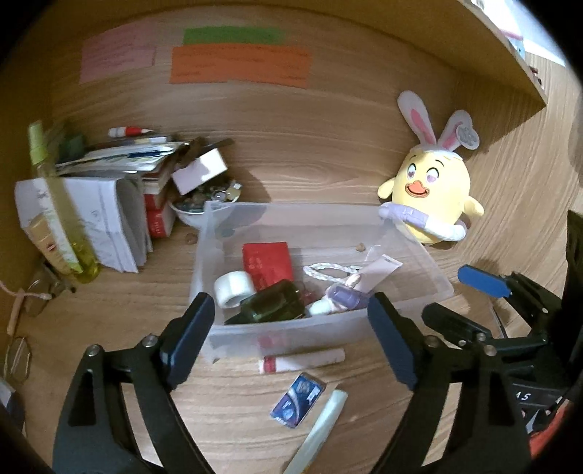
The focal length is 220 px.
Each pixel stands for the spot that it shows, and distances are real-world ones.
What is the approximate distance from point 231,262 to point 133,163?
175 mm

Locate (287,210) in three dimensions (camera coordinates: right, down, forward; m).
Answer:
(-0.005, -0.032, 0.273)

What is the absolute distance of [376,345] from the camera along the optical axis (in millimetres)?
218

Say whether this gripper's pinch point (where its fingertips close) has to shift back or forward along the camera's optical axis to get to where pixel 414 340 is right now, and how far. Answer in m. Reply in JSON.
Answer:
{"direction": "back", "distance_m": 0.061}

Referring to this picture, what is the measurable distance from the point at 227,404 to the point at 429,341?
17.7 centimetres

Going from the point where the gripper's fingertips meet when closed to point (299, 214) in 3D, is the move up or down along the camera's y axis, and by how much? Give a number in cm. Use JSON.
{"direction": "up", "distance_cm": 6.1}

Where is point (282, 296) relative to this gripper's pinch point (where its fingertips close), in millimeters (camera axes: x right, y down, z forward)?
(-8, 21, 70)

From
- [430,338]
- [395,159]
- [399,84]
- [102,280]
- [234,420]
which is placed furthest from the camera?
[395,159]

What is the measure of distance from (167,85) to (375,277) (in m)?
0.397

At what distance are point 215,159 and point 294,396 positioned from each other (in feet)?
0.933

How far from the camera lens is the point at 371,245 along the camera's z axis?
351 millimetres

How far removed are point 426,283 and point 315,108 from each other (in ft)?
0.990

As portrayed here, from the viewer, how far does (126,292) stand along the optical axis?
0.217m

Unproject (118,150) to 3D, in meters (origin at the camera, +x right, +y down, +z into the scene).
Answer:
(-0.216, -0.106, 0.202)

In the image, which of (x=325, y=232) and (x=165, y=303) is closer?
(x=165, y=303)

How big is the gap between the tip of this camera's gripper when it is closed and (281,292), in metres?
0.076

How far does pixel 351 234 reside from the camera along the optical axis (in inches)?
12.90

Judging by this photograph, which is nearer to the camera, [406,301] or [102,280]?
[406,301]

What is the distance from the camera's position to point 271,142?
13.39 inches

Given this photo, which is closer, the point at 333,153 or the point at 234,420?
the point at 234,420

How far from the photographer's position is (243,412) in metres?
0.149

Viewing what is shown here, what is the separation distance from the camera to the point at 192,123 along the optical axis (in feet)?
0.948

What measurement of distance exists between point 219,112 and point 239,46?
10.9 cm

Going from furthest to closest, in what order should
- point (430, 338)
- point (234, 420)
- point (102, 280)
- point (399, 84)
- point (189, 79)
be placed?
1. point (399, 84)
2. point (189, 79)
3. point (102, 280)
4. point (234, 420)
5. point (430, 338)

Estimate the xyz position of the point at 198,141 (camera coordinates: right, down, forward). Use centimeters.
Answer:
(-12.6, -12.8, 26.5)

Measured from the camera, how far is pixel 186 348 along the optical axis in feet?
0.240

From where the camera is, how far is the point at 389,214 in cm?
31.2
